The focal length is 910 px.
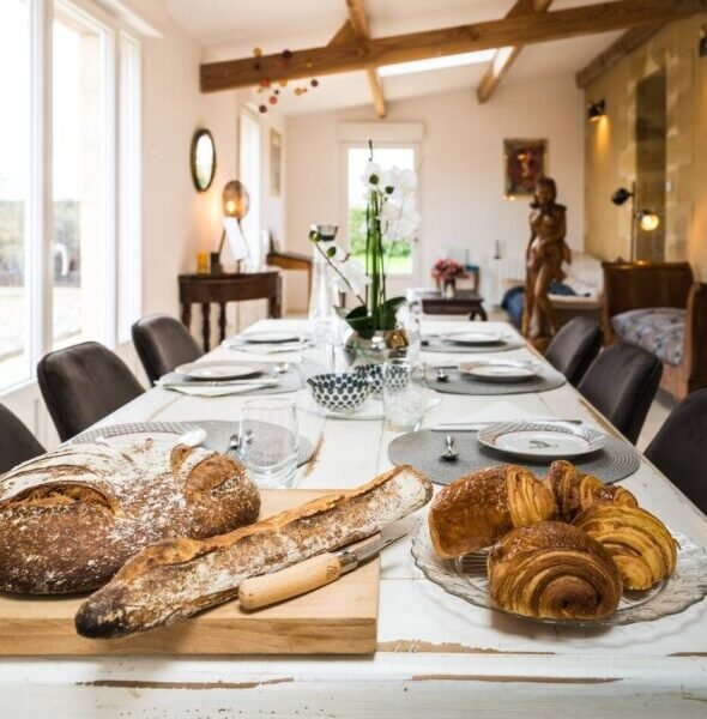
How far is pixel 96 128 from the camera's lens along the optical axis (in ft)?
16.0

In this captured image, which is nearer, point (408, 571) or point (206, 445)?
point (408, 571)

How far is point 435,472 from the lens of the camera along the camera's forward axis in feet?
4.41

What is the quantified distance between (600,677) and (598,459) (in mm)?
737

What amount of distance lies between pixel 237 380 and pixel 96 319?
2881 millimetres

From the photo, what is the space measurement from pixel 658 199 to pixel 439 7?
2695mm

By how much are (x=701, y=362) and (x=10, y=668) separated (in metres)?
4.95

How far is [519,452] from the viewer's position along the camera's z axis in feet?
4.61

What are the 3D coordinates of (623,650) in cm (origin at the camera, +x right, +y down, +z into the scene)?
(22, 24, 75)

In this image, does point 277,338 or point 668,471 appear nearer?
point 668,471

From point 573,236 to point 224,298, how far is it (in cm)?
639

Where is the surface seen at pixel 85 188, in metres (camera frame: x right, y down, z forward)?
(-1.40, -0.89, 4.78)

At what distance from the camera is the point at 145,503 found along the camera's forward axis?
85 cm

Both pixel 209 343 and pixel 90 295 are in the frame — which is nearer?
pixel 90 295

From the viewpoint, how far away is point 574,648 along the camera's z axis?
2.46 ft

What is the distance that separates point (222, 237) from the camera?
289 inches

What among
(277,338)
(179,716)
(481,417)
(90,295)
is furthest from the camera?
(90,295)

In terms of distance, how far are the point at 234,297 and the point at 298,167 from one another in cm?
558

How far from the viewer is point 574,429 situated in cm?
157

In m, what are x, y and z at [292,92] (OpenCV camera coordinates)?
(-0.63, -2.79, 9.54)

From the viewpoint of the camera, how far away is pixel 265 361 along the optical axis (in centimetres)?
271

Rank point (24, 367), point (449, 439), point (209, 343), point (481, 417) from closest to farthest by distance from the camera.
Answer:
point (449, 439) < point (481, 417) < point (24, 367) < point (209, 343)

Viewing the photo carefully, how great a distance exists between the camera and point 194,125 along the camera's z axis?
21.4 feet
